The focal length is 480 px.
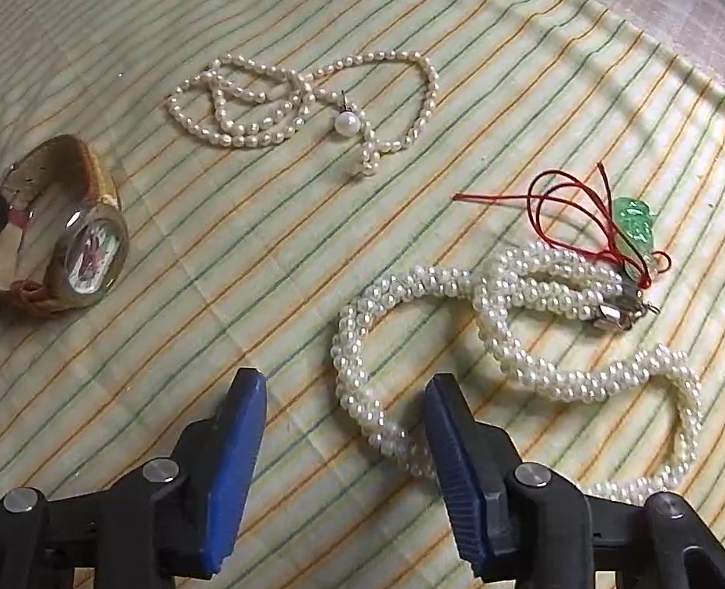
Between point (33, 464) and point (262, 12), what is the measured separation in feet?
0.618

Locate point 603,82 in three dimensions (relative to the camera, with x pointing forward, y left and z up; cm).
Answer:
(15.7, -9.5, 8.0)

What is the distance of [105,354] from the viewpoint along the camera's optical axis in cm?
13.1

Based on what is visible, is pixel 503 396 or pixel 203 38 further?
pixel 203 38

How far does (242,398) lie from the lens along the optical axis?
0.350ft

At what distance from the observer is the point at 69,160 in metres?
0.139

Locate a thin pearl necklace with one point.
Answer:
(297, 101)

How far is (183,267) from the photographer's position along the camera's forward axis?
0.455ft

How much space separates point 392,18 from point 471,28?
0.104ft

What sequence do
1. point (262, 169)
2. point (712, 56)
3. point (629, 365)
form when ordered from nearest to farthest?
1. point (629, 365)
2. point (262, 169)
3. point (712, 56)

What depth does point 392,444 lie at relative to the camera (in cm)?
12.1

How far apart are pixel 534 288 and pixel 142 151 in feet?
0.446

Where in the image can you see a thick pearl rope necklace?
(496,330)

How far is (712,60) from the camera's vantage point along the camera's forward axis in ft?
0.552

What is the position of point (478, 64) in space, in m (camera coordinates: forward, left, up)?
(0.159, -0.044, 0.084)

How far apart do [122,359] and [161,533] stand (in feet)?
0.251

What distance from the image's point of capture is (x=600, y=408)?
0.410 ft

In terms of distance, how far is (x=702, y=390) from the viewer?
0.126 meters

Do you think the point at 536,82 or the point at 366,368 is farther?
the point at 536,82
